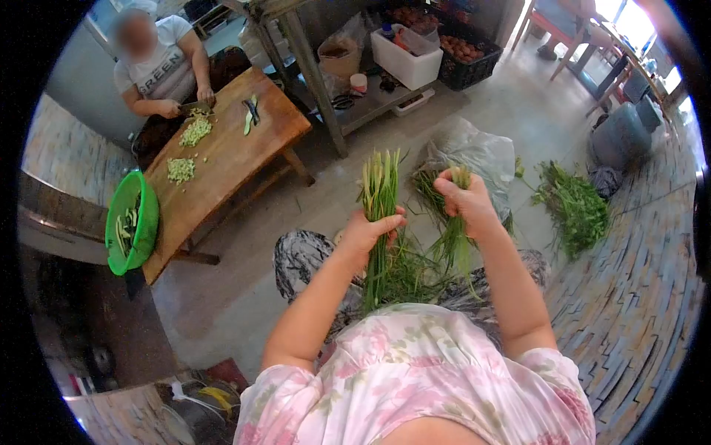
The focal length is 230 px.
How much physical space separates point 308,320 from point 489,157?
2.830 feet

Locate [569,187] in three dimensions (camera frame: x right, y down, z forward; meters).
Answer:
(1.050, -0.187, 0.798)

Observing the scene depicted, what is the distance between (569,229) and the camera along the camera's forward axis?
2.550 feet

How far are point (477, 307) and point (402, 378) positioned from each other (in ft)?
1.064

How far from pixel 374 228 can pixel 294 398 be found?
25.9 centimetres

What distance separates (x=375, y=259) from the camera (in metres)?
0.391

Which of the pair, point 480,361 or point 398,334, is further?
point 398,334

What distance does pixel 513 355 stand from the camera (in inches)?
9.82

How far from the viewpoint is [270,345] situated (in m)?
0.290

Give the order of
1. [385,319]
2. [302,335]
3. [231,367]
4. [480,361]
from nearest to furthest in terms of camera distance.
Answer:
[480,361], [302,335], [385,319], [231,367]

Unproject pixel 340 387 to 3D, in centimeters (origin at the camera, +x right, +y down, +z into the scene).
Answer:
(-2.6, 18.1, 20.4)

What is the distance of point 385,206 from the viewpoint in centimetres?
36.1

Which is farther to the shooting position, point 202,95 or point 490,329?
point 202,95

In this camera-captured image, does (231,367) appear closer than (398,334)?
No

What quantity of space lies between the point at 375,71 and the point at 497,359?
1097mm

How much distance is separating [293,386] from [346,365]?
0.241ft

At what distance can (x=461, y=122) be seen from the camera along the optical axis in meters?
0.815

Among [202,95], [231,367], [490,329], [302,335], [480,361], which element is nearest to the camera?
[480,361]

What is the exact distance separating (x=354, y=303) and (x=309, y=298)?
0.176 metres

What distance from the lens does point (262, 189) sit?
2.531 ft

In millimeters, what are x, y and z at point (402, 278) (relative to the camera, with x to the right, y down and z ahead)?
(144, 204, 836)

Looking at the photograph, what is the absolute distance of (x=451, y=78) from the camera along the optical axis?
0.791m

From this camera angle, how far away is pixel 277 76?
801 mm
